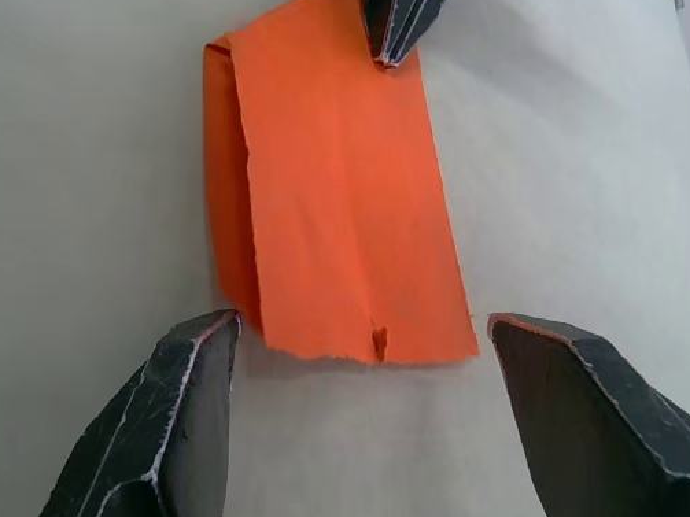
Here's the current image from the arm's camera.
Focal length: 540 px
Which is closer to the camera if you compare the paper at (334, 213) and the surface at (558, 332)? surface at (558, 332)
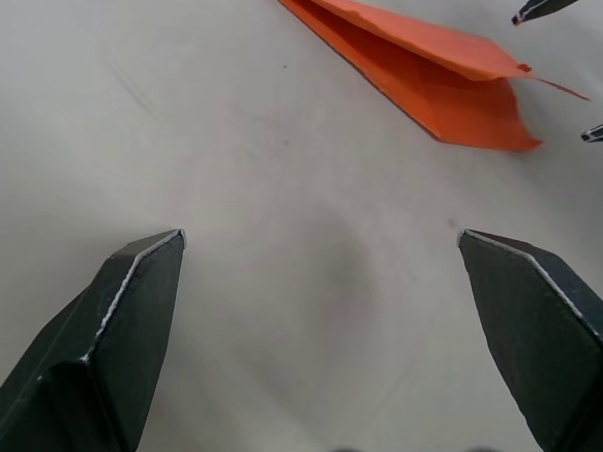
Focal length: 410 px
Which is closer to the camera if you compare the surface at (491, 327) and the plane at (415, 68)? surface at (491, 327)
